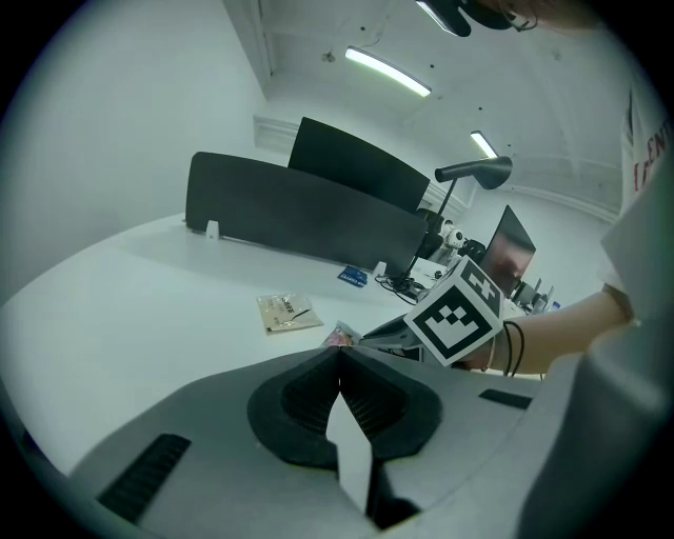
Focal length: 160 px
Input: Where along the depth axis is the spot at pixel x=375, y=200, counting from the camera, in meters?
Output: 0.465 meters
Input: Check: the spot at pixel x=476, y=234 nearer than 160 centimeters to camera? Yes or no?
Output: No
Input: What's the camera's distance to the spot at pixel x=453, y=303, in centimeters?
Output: 11.4 centimeters
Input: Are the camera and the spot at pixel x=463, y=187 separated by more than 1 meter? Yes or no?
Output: Yes
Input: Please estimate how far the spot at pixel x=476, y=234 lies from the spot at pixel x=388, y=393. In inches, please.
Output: 178.6 inches
